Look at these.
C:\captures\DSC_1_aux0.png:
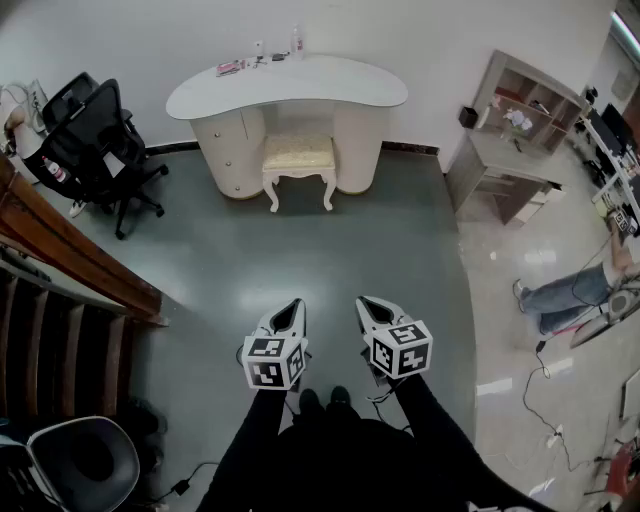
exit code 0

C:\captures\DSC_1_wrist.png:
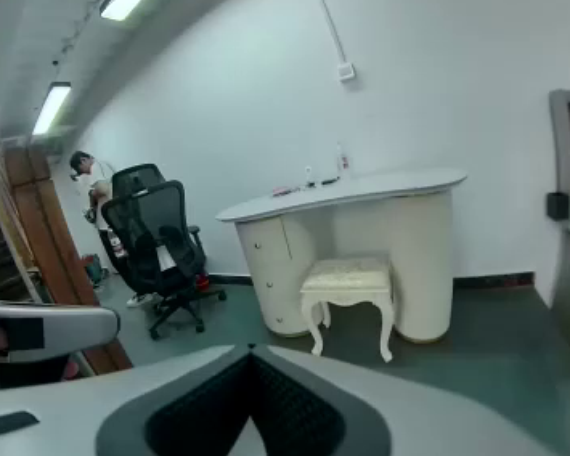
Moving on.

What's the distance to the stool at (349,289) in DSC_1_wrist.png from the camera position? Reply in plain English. I'd say 93.4 centimetres.
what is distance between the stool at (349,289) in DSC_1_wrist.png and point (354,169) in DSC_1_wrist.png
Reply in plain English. Straight line: 70.0 centimetres.
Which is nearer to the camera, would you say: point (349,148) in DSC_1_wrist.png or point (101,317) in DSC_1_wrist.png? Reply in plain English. Point (101,317) in DSC_1_wrist.png, it seems.
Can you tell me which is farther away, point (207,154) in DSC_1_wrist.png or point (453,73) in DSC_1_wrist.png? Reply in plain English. Point (207,154) in DSC_1_wrist.png is farther.
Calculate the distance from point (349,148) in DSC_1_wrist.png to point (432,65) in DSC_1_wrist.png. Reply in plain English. Somewhere around 60.6 centimetres.
